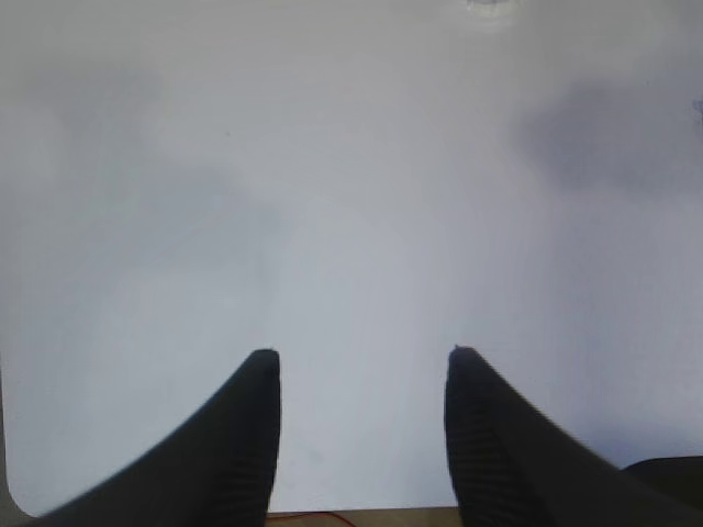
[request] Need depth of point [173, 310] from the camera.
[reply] Approximately 381mm.
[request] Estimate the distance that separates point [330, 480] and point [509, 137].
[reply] Approximately 252mm.
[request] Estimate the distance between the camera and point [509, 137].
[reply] Approximately 350mm.
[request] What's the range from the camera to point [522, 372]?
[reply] Approximately 340mm.
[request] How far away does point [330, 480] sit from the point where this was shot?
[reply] Approximately 356mm.
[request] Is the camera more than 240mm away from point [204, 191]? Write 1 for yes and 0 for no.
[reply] 1
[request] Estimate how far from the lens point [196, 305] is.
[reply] Approximately 379mm.
